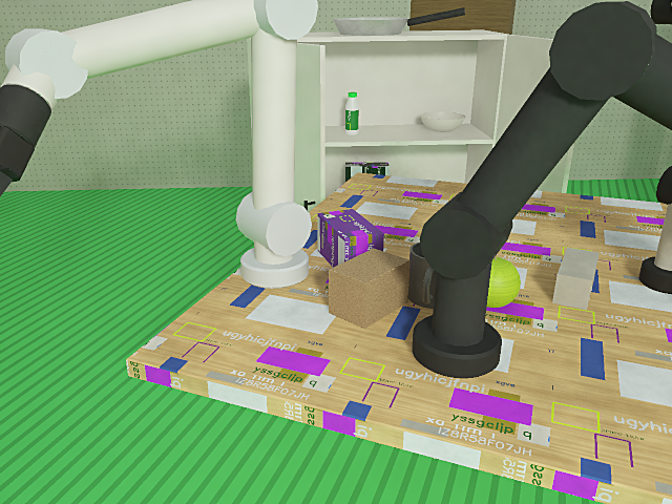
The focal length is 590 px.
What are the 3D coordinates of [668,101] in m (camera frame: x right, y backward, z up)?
(0.330, -0.606, 0.150)

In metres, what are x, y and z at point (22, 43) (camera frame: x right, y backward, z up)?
(-0.419, -0.776, 0.279)

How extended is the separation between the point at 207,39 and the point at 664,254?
0.790 metres

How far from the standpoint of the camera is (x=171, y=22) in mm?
822

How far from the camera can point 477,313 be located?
2.471ft

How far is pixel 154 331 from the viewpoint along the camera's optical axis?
2051mm

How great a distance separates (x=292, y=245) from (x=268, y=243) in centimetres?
4.9

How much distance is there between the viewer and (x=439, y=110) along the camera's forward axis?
2135 mm

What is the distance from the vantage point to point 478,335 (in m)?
0.769

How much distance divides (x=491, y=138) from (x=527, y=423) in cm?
140.0

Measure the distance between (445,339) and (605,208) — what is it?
2.597ft

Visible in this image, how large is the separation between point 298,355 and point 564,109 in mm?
445

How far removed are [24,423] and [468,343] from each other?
4.474 feet

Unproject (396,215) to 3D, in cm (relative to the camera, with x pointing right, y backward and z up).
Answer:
(13.3, -132.2, 8.0)

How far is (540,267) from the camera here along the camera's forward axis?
107.7 centimetres

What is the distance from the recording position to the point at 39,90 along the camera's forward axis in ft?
2.562

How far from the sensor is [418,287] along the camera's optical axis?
36.56 inches

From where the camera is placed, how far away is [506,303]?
914 millimetres
